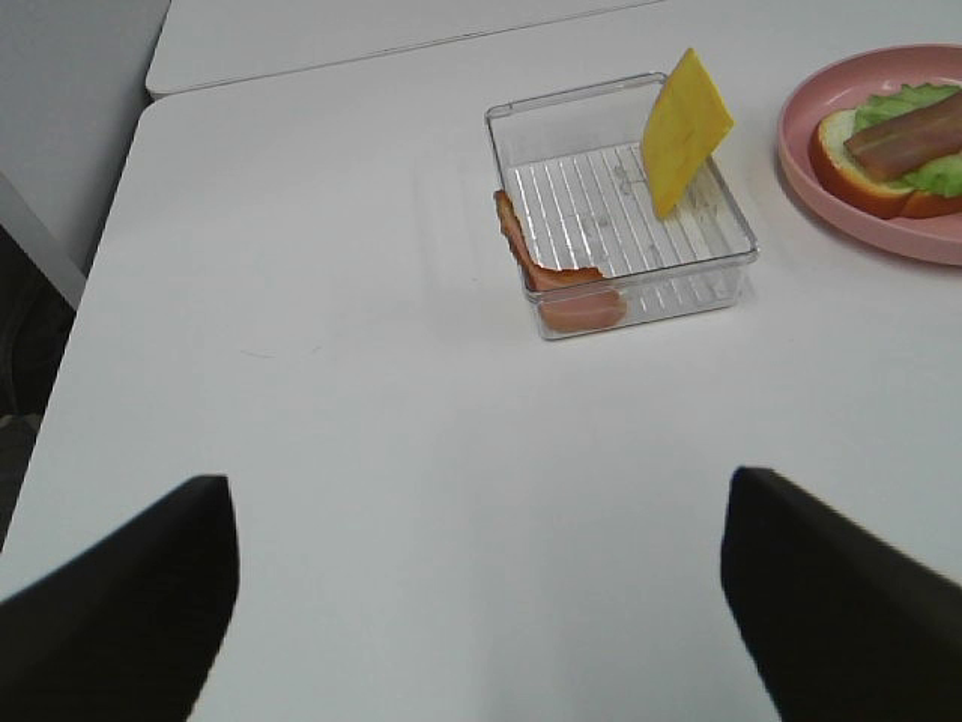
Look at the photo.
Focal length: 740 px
### Distance of the cheese from the lens?
The depth is 19.0 in.

### From this vantage point, how far off is the sandwich @ (887, 157)?
About 18.2 in from the camera.

### What horizontal-and-vertical displacement aligns the gripper with the cheese?
Move 5.6 in right and 1.0 in up.

### With depth held fixed, what translation aligns the gripper with the sandwich @ (887, 157)?
It needs 10.2 in right and 0.3 in up.

### Q: how far are the fingertips from the bread slice @ (836, 169)?
roughly 17.5 in

